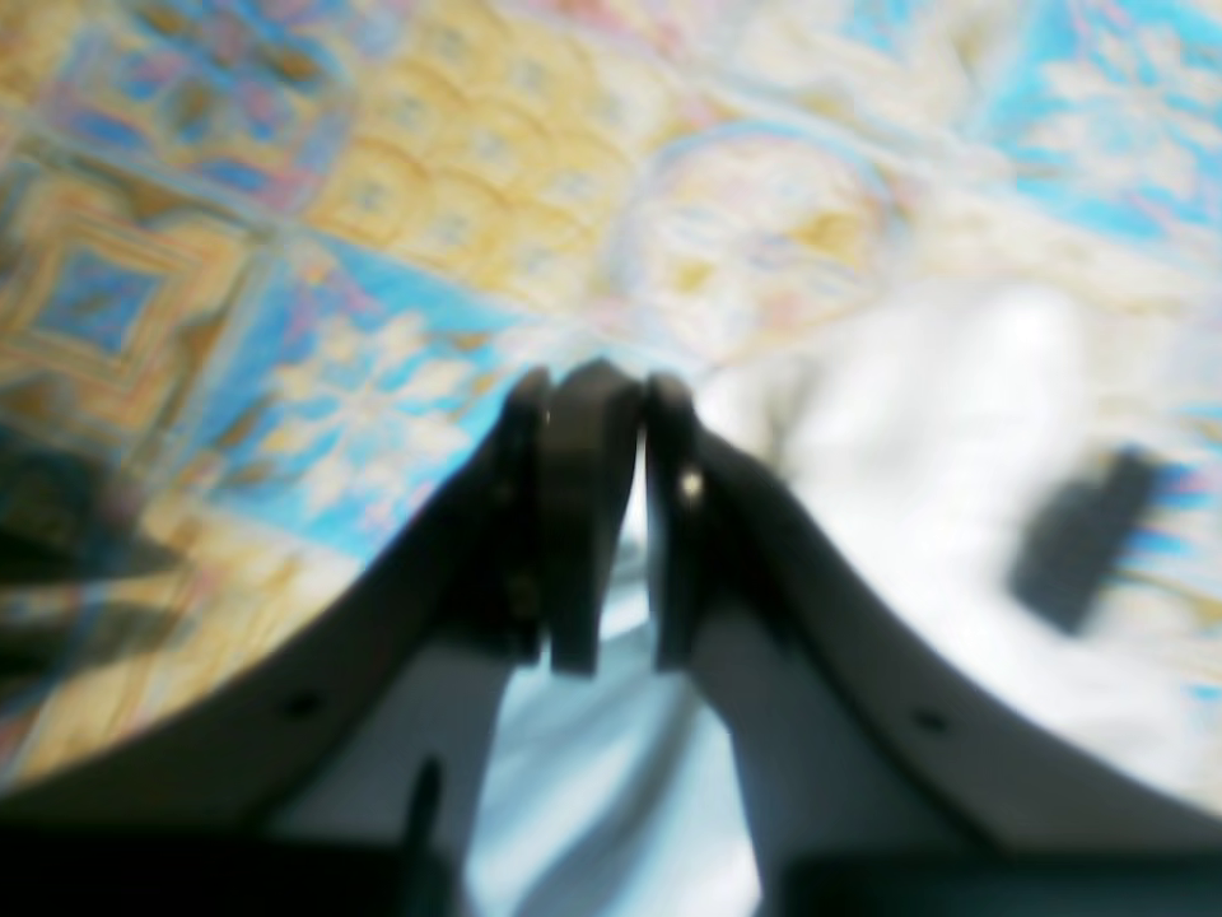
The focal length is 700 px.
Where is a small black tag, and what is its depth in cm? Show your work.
Position in the image: (1073, 541)
Edges: (1035, 612), (1128, 448)
Size in the image = sqrt((1128 - 1035)**2 + (612 - 448)**2) = 189 px
Real size ~ 6.0 cm
Depth = focal length * real size / size in the image = 700 * 6.0 / 189 = 22.2 cm
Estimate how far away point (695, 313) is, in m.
0.217
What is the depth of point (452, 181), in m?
0.219
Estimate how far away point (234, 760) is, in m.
0.050
